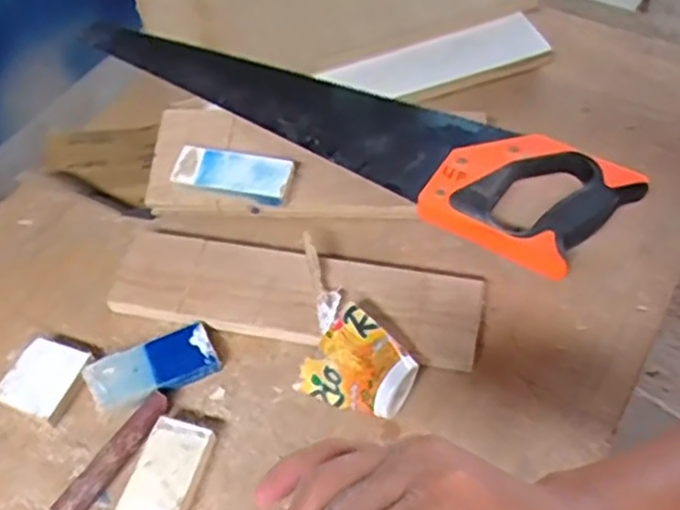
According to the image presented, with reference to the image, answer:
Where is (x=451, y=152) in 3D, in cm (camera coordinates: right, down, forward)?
(8.8, -8.2, 56.9)

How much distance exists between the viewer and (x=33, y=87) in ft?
3.221

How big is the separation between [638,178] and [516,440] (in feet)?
0.741

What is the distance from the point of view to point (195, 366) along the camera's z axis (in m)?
0.510

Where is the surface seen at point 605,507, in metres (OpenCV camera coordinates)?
(0.102, 0.097, 0.276)

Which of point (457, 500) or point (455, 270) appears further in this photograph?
point (455, 270)

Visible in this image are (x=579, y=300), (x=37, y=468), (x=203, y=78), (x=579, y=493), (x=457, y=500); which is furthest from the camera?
(x=203, y=78)

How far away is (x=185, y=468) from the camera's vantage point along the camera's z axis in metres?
0.467

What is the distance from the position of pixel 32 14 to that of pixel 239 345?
645 mm

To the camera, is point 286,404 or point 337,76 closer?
point 286,404

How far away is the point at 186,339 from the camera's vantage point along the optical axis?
52.2 centimetres

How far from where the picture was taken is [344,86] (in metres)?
0.656

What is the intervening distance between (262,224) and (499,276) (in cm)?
19.7

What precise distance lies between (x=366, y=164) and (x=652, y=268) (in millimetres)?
236

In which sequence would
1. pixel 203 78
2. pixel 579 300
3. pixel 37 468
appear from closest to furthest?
pixel 37 468
pixel 579 300
pixel 203 78

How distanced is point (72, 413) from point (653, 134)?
53.5 cm

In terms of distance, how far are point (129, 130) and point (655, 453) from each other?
0.524 meters

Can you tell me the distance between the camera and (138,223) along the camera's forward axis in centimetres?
59.8

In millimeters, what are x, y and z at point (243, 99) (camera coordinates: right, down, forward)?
(-85, -137, 631)

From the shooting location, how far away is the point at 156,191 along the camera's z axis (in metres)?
0.582

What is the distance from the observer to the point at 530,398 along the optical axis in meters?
0.497

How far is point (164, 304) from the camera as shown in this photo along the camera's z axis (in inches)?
21.01

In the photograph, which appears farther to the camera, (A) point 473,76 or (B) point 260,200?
(A) point 473,76
